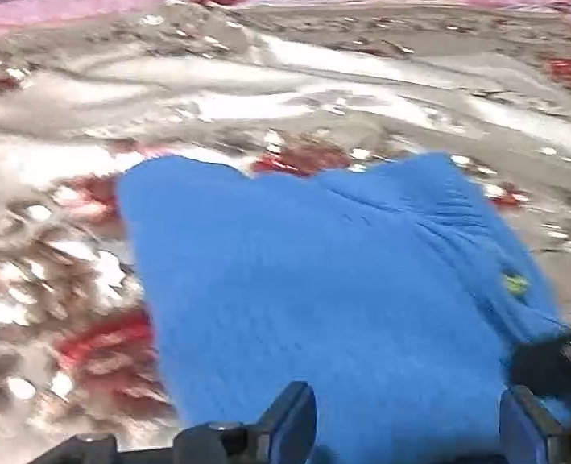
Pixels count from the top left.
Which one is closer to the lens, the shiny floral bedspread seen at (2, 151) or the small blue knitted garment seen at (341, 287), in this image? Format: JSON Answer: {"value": "small blue knitted garment"}
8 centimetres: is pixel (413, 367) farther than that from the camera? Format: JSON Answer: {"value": true}
